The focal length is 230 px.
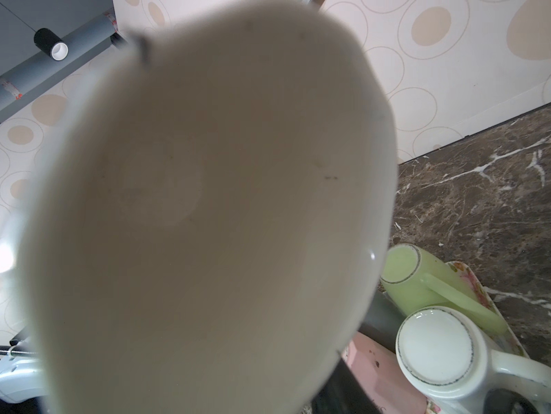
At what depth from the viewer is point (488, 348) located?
214 mm

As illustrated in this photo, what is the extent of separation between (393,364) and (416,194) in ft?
1.131

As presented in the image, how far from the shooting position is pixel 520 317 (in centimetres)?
27.2

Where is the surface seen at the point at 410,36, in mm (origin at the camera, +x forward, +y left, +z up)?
(447, -252, 300)

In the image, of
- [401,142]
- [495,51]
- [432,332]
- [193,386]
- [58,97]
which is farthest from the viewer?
[58,97]

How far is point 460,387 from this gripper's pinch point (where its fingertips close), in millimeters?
221

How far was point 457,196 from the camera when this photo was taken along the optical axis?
428mm

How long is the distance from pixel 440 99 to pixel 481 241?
0.996 feet

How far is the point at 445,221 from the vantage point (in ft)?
1.369

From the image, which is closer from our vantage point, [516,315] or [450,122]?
[516,315]

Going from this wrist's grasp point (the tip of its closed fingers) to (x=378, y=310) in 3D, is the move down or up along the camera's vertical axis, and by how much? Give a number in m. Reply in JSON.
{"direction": "down", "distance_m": 0.084}

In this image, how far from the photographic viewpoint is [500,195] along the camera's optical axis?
370mm

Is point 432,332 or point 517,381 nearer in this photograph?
point 517,381

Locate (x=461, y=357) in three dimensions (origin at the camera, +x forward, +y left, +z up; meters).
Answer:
(0.217, -0.165, -0.125)

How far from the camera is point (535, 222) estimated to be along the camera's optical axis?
1.033 ft

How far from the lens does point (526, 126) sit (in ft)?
1.337

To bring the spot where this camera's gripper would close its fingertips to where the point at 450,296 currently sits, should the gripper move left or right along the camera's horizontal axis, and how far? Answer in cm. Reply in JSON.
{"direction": "right", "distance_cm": 19.5}

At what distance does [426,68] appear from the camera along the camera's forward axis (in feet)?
1.560

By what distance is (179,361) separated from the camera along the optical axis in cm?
6.0

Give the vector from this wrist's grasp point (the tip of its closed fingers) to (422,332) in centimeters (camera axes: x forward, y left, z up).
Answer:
(16.0, -16.1, -7.3)

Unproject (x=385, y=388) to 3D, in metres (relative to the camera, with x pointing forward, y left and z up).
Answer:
(0.263, -0.120, -0.186)

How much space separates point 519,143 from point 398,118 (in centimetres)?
22.9

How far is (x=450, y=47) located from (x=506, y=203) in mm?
277

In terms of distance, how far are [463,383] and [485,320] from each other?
0.076 metres

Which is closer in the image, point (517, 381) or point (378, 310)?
point (517, 381)

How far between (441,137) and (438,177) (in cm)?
12.7

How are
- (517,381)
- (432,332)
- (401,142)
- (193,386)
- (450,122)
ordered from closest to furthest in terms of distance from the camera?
(193,386) → (517,381) → (432,332) → (450,122) → (401,142)
